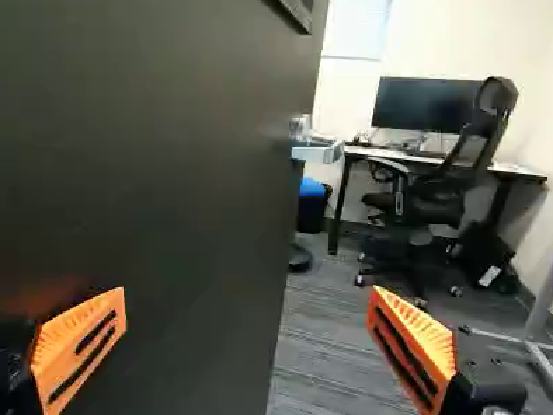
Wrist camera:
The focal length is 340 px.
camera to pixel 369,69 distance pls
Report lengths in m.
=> 2.799 m
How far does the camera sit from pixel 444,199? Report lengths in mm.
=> 2042 mm
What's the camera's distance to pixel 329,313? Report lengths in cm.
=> 185.2 cm
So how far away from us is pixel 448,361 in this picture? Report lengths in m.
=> 0.129 m
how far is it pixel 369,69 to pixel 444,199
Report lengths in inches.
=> 51.6 in
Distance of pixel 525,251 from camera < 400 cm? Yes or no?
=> Yes
